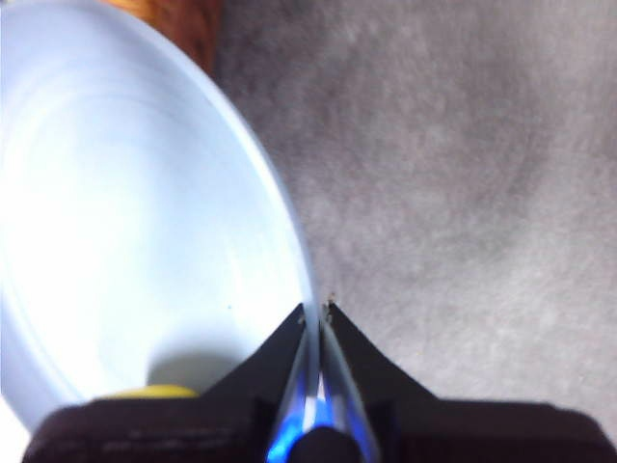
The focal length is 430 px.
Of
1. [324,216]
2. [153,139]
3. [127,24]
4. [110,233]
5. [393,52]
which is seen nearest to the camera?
[127,24]

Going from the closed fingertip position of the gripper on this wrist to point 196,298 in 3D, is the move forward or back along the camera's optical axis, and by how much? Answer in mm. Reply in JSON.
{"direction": "forward", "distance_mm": 45}

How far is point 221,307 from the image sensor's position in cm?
16.4

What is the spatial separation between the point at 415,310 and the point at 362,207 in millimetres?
64

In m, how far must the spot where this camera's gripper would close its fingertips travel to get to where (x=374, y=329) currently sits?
0.136

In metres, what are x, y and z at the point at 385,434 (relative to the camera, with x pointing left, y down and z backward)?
(-0.010, 0.030, -0.065)

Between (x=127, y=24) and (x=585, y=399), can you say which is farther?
(x=585, y=399)

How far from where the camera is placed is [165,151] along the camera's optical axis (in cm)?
15.7

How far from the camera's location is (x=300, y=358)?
0.327 ft

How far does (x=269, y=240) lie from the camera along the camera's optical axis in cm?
14.6

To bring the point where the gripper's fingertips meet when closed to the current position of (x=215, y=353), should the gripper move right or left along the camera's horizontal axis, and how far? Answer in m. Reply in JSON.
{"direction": "left", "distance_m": 0.040}

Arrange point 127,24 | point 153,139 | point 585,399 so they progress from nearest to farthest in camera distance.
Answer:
1. point 127,24
2. point 153,139
3. point 585,399

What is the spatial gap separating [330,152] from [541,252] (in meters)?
0.124

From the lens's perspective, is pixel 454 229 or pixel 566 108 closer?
pixel 566 108

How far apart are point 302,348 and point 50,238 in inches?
5.61

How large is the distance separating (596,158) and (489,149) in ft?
0.146

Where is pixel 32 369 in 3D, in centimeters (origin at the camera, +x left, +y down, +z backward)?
(12.8, 6.3, -19.6)

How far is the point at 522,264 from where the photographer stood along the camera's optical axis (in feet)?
0.688

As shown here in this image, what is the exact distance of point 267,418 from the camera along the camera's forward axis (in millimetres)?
69

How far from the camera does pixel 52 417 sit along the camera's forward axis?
0.182ft

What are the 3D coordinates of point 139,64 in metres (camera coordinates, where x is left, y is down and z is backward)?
(0.058, -0.054, -0.142)

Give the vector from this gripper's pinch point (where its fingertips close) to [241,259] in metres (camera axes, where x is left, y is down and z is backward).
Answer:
(0.028, -0.019, -0.032)

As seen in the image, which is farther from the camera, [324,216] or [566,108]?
[324,216]

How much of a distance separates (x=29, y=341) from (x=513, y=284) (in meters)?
0.228

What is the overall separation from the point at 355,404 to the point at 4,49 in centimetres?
16.5

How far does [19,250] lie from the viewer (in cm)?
19.3

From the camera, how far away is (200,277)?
0.544ft
